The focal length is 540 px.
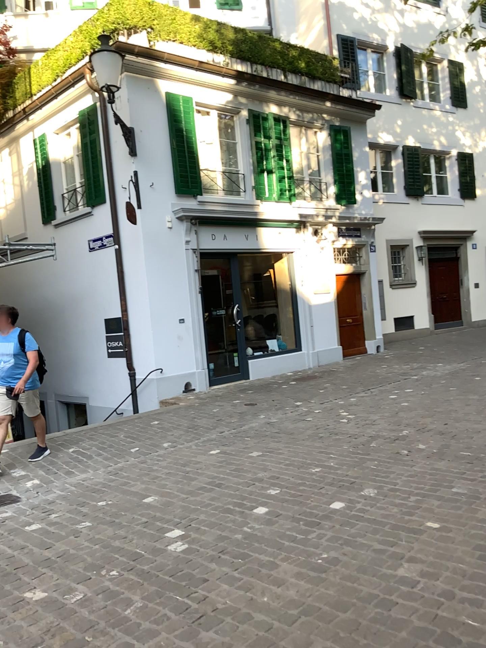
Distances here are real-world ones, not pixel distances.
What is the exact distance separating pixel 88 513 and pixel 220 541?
127 centimetres

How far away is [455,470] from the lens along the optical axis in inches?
156

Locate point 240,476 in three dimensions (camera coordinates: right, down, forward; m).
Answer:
(-0.01, 1.34, 4.55)

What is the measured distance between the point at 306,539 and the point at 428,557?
2.24ft

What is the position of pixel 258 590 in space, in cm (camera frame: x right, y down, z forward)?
(8, 130, 258)

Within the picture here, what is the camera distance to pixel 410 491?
365cm

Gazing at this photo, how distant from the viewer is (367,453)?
4707mm

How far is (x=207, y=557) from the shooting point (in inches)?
118

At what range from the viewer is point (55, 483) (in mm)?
4996

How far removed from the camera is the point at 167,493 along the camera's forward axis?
4285 mm

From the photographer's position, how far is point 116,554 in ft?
10.3

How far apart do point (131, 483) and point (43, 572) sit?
173cm

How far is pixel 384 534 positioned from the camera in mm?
3023

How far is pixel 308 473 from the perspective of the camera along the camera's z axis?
4.34 m

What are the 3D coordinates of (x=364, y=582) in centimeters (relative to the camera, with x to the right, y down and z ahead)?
(57, 124, 253)
